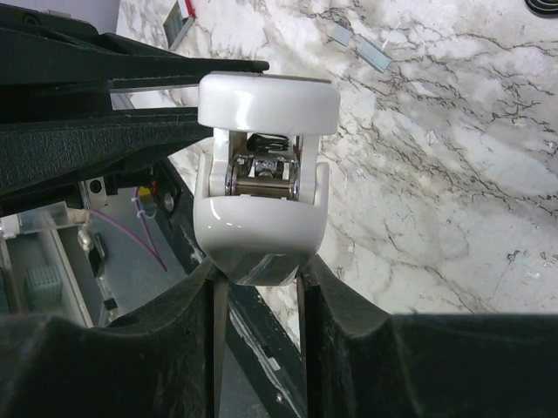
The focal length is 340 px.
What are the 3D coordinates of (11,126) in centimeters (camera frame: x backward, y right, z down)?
(-9.1, -7.2, -2.3)

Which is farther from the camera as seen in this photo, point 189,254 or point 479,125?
point 189,254

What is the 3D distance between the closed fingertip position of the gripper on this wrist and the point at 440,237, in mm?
172

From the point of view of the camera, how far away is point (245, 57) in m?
0.389

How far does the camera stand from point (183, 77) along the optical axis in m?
0.100

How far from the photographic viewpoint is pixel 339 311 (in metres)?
0.079

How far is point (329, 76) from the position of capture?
1.029 feet

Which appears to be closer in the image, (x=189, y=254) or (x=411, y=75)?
(x=411, y=75)

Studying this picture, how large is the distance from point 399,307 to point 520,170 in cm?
14.4

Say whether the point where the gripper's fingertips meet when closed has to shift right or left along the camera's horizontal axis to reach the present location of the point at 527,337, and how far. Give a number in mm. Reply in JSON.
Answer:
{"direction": "right", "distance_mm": 31}

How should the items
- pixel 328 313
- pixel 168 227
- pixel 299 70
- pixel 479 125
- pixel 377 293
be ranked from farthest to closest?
1. pixel 168 227
2. pixel 299 70
3. pixel 377 293
4. pixel 479 125
5. pixel 328 313

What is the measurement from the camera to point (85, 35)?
13.4cm

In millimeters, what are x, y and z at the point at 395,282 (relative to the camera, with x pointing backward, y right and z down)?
(-296, 99, 62)

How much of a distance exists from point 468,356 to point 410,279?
27.3 centimetres

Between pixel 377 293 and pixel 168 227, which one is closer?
pixel 377 293

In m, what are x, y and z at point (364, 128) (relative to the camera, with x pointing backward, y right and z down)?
(-0.295, 0.073, -0.071)

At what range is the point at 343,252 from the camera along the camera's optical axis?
331mm

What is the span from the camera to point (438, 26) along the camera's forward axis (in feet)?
0.792

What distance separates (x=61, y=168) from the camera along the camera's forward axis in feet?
0.317

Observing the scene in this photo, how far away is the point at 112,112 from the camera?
0.099 meters

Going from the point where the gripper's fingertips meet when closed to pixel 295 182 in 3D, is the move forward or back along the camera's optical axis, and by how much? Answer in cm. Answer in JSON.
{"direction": "back", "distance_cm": 4.9}

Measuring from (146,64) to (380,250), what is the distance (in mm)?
253

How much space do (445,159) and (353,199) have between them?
0.088m

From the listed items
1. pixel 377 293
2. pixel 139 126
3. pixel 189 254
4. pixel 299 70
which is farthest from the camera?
pixel 189 254

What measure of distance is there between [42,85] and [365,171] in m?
0.252

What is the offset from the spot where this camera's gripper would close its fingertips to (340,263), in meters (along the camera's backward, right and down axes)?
(-0.187, 0.065, 0.034)

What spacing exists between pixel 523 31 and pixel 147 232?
0.623 m
